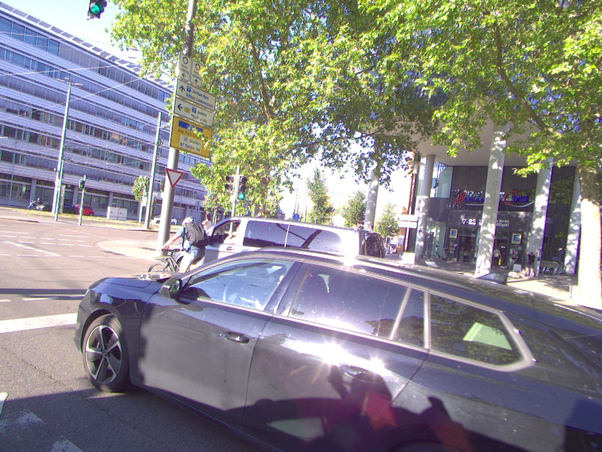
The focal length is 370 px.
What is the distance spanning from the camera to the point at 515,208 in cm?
3612

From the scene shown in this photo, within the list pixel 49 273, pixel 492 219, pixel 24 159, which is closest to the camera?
pixel 49 273

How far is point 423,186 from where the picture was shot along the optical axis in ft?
118

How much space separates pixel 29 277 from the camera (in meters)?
7.35

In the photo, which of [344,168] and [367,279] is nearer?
[367,279]

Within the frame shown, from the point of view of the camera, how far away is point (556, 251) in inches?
1345

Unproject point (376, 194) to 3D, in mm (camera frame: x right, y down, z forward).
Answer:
(6181, -2441, 30971)

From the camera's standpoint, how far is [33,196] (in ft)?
174

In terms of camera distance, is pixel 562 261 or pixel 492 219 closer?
pixel 492 219

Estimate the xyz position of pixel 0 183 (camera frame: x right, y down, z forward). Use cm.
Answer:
(-4231, -573, 5048)

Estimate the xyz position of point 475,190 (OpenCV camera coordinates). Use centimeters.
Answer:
(1945, -379, 4256)

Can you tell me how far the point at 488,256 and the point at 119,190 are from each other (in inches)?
2353

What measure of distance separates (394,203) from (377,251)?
4849 centimetres

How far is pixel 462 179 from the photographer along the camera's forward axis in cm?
4053

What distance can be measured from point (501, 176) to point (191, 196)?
6588cm

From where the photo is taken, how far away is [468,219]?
114 ft

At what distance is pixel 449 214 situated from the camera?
119 feet

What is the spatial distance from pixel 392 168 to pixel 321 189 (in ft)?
51.0

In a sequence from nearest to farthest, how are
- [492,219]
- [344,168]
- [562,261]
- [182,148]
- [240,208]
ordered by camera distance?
[182,148], [240,208], [344,168], [492,219], [562,261]

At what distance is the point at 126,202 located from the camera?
219 feet

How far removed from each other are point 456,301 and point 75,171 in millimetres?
66692

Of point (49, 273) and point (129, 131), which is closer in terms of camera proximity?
point (49, 273)

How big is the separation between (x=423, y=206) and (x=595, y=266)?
80.3 ft
